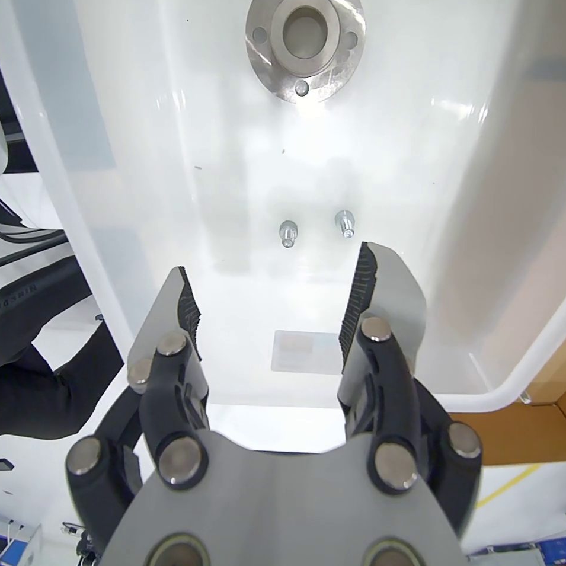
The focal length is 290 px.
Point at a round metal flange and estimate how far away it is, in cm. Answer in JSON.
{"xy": [304, 41], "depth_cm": 12.2}
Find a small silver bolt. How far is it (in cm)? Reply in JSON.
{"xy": [344, 219], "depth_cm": 18.4}
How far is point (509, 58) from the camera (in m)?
0.129
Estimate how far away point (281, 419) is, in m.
0.361
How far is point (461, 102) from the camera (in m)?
0.147
